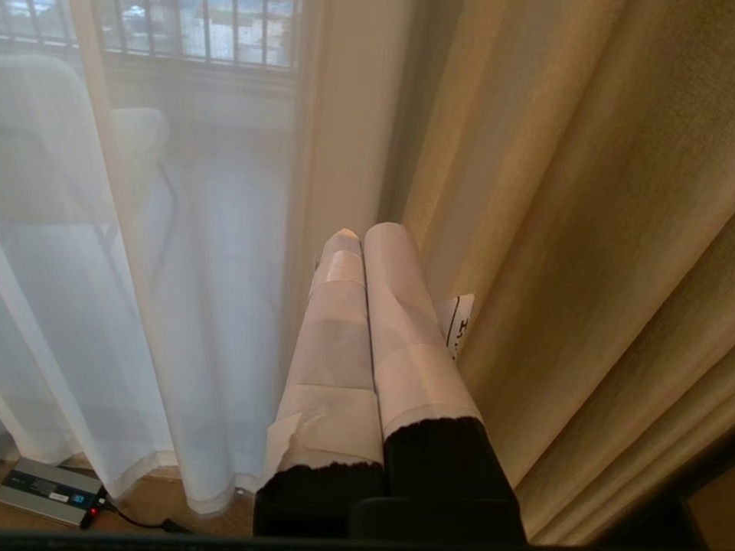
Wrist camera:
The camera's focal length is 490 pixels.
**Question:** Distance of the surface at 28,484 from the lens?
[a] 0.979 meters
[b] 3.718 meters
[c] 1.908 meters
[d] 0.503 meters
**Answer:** a

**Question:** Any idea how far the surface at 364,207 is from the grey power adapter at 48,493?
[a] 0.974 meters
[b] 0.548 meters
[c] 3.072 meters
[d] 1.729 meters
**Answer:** a

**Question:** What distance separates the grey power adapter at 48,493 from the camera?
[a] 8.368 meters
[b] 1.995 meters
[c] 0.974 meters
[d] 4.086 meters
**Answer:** c

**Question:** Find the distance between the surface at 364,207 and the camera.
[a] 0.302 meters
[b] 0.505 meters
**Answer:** b

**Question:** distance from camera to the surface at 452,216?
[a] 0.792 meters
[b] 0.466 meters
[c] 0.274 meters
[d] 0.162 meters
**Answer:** b

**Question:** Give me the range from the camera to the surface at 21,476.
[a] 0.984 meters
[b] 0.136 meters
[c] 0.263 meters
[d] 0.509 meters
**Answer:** a

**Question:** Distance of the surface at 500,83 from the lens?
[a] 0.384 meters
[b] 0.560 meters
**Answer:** a

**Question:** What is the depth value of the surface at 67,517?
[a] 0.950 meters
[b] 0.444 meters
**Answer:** a

